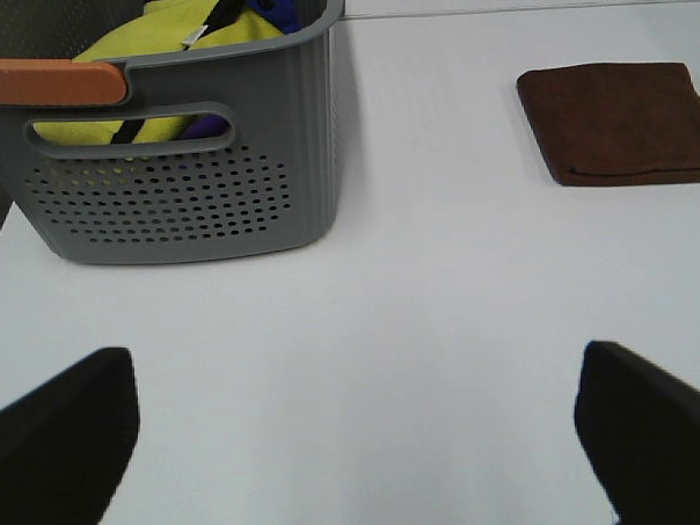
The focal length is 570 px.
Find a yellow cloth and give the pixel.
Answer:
[159, 46]

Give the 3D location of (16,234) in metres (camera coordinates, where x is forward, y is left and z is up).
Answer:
(0.463, 0.265, 0.023)

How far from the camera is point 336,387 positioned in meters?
0.373

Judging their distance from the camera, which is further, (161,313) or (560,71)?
(560,71)

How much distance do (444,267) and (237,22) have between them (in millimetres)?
259

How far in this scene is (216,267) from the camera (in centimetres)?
43.4

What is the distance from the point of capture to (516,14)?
0.630 m

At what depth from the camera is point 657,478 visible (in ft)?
0.315

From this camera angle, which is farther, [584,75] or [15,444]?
[584,75]

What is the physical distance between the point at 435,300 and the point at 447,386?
2.54 inches

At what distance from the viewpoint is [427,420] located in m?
0.360

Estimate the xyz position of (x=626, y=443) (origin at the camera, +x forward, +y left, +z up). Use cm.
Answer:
(10.5, -4.9, -3.2)

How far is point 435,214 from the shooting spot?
0.457m

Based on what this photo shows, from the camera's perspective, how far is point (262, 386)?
37.5cm

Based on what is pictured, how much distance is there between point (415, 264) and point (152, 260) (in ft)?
0.640

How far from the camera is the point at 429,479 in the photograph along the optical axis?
340mm

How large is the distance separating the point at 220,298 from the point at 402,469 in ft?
0.569

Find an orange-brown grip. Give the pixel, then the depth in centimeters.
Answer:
(57, 82), 28.0 centimeters

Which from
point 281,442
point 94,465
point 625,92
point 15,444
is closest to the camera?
point 15,444
